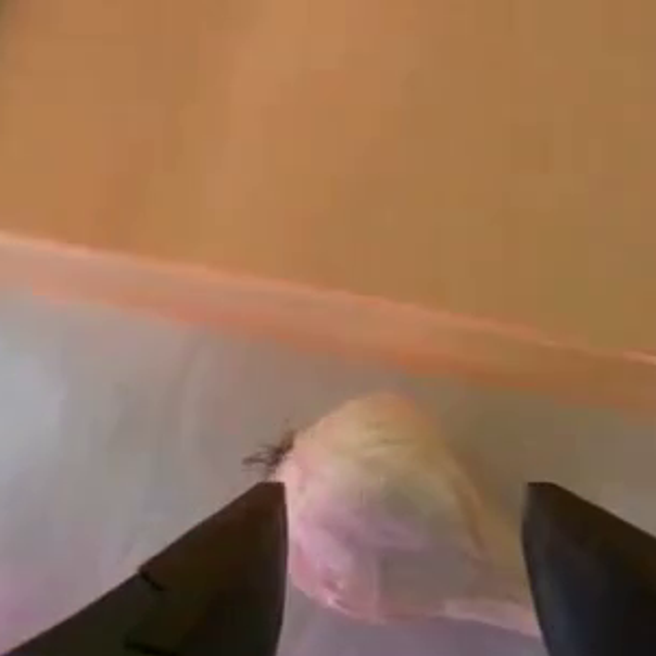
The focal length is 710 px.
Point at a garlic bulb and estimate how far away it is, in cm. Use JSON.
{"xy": [383, 511], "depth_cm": 13.2}
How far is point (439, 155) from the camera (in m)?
0.164
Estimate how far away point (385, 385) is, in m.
0.157
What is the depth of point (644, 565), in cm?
7.6
